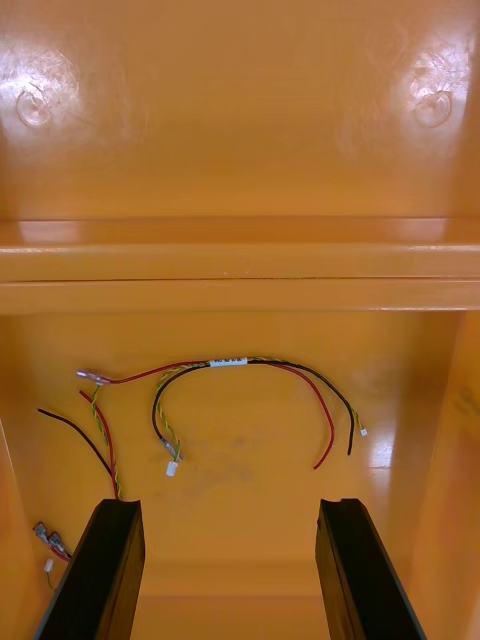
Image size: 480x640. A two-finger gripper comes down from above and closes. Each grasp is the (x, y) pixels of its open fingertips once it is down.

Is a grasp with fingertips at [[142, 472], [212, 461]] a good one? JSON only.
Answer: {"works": true}

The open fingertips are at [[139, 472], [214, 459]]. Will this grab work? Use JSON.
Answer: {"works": true}

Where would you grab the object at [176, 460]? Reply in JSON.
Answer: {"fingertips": [[155, 457], [193, 455]]}

